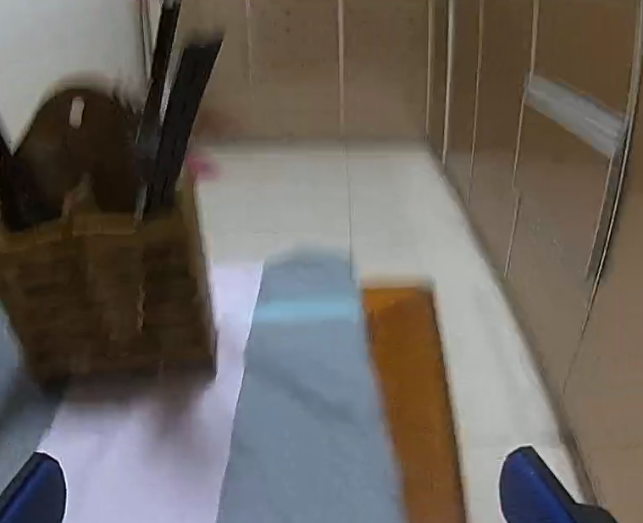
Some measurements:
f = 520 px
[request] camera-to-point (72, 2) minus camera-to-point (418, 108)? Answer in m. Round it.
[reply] -0.9 m
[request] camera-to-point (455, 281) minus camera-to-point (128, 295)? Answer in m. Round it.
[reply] 1.0 m
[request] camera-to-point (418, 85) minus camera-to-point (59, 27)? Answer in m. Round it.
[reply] 0.9 m
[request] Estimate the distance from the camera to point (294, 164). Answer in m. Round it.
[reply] 2.1 m
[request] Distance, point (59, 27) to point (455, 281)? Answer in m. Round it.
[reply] 1.3 m
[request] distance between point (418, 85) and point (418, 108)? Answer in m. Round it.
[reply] 0.1 m
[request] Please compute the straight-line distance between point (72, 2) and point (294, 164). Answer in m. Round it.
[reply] 1.1 m
